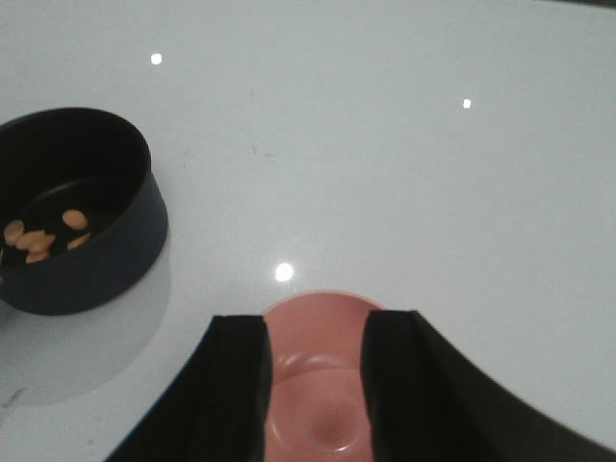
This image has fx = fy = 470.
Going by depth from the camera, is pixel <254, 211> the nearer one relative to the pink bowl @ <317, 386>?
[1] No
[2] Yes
1
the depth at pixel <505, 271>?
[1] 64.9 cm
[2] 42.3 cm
2
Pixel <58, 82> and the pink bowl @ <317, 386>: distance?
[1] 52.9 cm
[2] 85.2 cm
1
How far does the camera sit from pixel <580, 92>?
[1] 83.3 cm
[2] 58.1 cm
2
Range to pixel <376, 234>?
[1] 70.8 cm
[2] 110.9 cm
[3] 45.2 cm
3
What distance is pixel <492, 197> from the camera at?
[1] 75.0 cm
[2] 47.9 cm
2
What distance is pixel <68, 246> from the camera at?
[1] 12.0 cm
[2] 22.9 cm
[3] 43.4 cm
3
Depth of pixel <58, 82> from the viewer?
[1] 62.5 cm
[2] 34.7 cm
1
